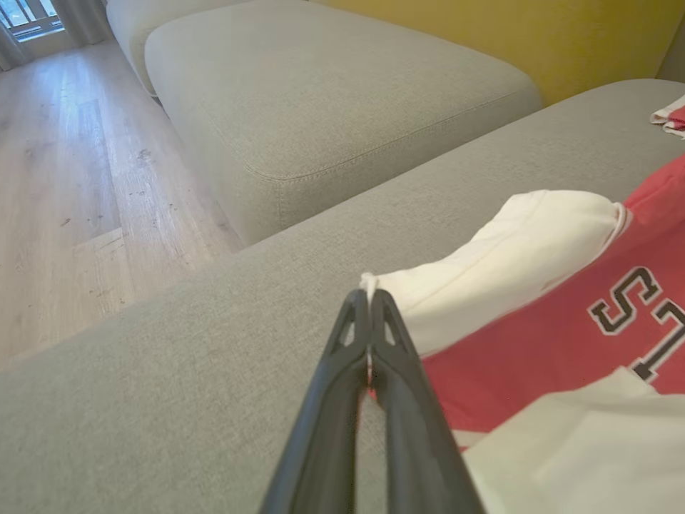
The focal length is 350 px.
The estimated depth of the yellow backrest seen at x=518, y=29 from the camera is 63.1 cm.
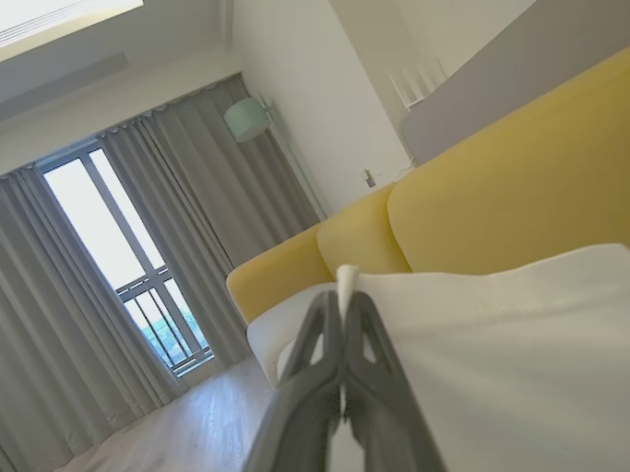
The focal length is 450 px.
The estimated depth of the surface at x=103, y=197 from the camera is 361.9 cm.
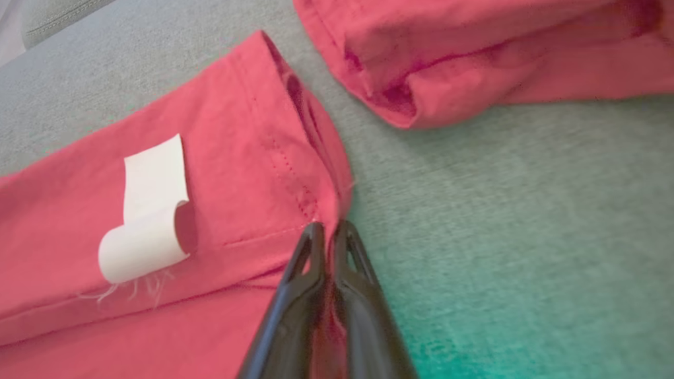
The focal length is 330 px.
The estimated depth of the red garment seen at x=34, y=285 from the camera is 11.7 cm.
